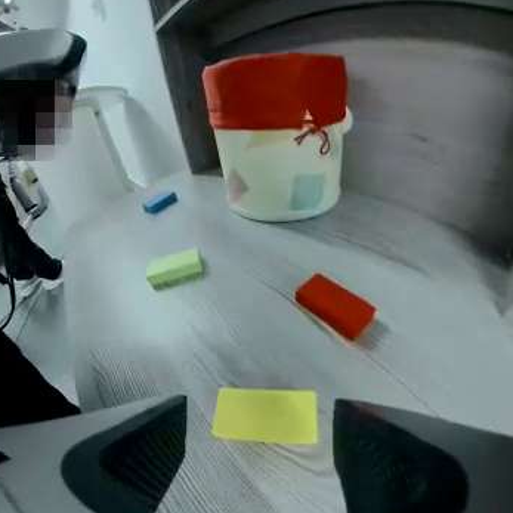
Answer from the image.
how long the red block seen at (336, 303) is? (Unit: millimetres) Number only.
61
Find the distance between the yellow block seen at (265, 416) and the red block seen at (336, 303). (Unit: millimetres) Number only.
100
